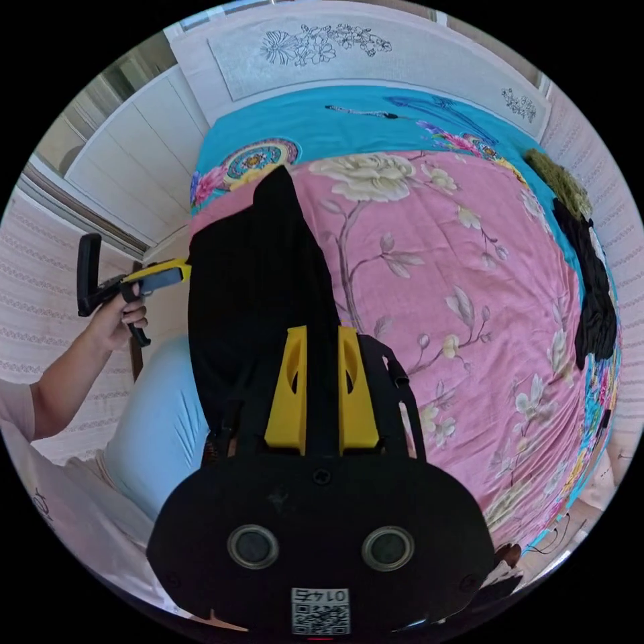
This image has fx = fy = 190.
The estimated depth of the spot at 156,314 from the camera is 102 cm.
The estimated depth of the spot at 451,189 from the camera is 25 cm.
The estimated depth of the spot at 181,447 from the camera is 26 cm.
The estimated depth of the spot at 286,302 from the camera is 23 cm.
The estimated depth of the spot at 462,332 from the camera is 22 cm.
